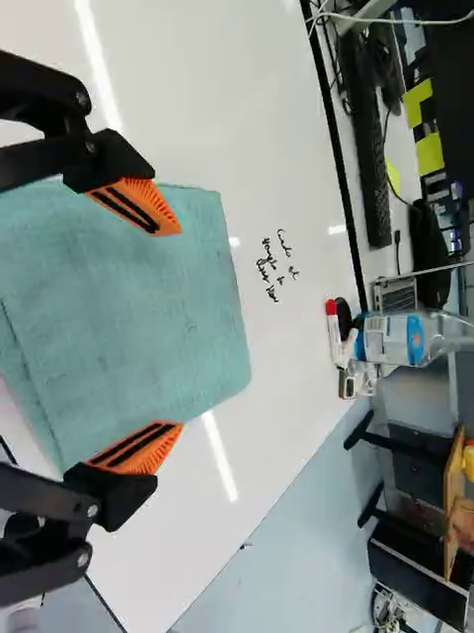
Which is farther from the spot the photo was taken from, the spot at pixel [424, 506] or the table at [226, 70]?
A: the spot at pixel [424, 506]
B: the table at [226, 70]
A
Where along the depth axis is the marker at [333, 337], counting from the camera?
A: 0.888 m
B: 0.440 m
B
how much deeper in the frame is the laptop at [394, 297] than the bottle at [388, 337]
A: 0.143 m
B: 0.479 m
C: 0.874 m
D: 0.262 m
A
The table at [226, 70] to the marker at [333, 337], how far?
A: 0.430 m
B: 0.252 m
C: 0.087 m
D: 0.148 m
A
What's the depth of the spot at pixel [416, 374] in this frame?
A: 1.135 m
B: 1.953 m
B
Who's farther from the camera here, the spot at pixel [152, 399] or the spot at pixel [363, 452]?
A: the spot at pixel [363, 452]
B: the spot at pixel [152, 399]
A
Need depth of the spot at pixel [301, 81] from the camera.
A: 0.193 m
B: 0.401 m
B
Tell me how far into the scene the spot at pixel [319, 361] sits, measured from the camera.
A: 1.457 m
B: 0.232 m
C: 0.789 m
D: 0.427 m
D
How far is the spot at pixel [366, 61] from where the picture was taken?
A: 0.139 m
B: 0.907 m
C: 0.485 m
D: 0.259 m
C
